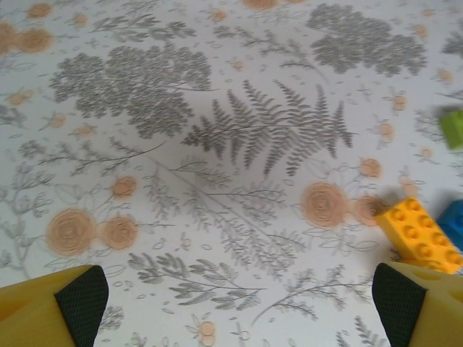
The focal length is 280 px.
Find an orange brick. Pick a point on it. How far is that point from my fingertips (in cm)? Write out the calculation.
Where the fingertips would meet: at (239, 277), depth ~ 9.4 cm
Orange brick: at (419, 235), depth ~ 22.0 cm
Ahead = object depth - fingertip depth = 22.0 - 9.4 = 12.6 cm
Right of the fingertips ~ 14.5 cm
Down from the fingertips ~ 1.4 cm
Distance = sqrt(ahead**2 + right**2 + down**2) = sqrt(12.6**2 + 14.5**2 + 1.4**2) = 19.3 cm
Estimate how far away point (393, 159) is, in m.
0.260
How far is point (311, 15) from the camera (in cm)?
30.6
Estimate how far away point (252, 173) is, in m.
0.253
